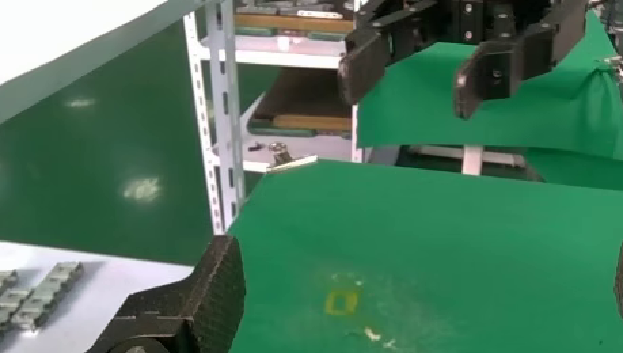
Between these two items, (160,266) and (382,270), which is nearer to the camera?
(382,270)

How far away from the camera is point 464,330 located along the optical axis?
1.818 ft

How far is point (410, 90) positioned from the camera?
53.87 inches

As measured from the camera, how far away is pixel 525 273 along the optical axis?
0.624 metres

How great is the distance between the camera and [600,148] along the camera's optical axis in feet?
4.259

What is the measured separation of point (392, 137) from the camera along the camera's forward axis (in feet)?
4.664

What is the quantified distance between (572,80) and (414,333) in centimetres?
96.1

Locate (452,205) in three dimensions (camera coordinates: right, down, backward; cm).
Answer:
(18.1, 3.7, -73.7)

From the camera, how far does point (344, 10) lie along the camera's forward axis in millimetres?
1854

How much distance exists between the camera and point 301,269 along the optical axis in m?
0.639

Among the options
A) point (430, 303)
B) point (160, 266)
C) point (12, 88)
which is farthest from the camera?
point (160, 266)

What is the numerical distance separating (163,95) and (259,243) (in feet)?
8.691

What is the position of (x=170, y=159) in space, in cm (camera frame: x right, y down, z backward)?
(-59.1, -6.8, -262.8)

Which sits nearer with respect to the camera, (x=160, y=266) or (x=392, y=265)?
(x=392, y=265)

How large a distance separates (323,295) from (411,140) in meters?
0.872

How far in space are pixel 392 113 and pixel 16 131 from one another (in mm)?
2097

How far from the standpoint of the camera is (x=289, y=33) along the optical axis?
1.771 meters

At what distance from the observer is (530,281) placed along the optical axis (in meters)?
0.612

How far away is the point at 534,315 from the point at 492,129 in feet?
2.871

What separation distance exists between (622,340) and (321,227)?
35.0 centimetres

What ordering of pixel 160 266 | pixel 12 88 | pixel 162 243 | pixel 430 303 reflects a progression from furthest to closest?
pixel 162 243, pixel 160 266, pixel 430 303, pixel 12 88

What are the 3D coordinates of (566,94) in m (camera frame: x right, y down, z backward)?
(0.590, -0.191, -1.315)

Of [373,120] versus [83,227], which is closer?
[373,120]
